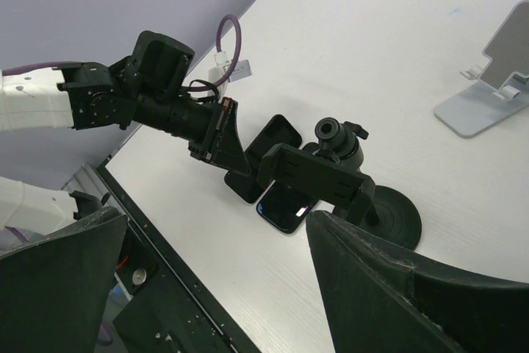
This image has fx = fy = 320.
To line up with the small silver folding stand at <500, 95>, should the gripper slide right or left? right
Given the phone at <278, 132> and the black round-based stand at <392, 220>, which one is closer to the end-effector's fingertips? the black round-based stand
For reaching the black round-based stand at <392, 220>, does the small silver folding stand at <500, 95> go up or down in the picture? down
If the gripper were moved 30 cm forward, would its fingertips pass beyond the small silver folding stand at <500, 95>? yep
